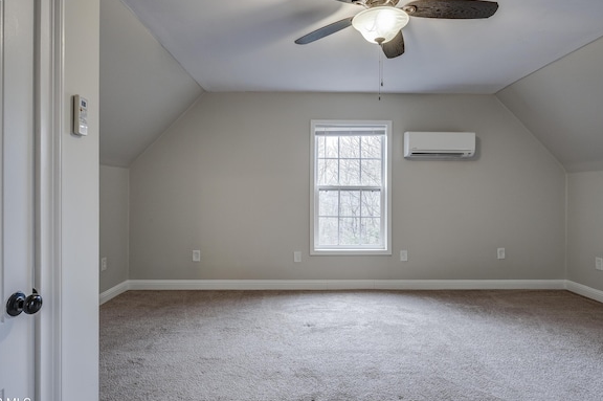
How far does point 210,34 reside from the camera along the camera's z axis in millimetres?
2526

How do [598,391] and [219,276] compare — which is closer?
[598,391]

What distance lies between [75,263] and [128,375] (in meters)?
1.40

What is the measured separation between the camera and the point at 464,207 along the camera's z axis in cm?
389

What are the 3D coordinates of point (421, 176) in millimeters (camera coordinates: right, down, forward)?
(1434, -288, 3904)

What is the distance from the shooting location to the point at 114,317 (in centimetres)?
306

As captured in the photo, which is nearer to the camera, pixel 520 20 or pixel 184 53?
pixel 520 20

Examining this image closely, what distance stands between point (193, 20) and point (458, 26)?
1875 millimetres

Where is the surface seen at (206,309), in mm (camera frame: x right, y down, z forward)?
(-918, 1060, 3258)

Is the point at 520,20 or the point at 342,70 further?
the point at 342,70

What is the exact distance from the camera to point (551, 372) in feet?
6.80

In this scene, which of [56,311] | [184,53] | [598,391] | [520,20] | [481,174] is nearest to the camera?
[56,311]

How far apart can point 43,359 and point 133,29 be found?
7.36ft

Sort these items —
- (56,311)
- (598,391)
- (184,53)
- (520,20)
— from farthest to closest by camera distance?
(184,53) → (520,20) → (598,391) → (56,311)

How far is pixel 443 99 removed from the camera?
3884mm

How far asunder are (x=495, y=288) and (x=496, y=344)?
161 centimetres

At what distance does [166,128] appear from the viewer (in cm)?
391

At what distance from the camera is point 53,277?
0.99m

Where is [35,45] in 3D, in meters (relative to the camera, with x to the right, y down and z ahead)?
(-0.74, -0.43, 0.94)

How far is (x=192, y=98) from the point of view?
380 centimetres

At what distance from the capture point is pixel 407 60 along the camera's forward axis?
2.92 meters

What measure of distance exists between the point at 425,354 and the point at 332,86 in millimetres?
2757

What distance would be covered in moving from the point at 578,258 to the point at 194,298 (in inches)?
171
